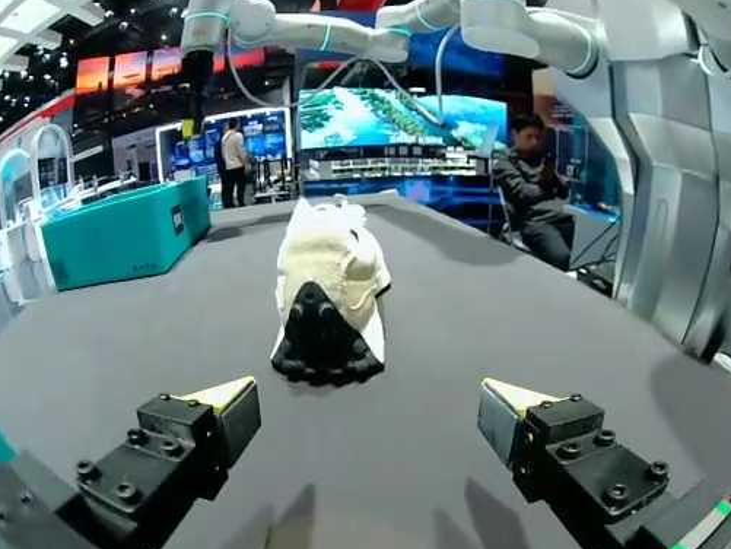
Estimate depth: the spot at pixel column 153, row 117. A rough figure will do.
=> ~3740 millimeters
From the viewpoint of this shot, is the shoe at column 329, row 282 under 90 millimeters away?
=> no
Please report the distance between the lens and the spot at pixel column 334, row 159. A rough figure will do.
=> ~2493 millimeters
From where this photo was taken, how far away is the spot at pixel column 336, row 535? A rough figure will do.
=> ~113 millimeters
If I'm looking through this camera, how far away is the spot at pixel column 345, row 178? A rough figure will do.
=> ~2549 millimeters
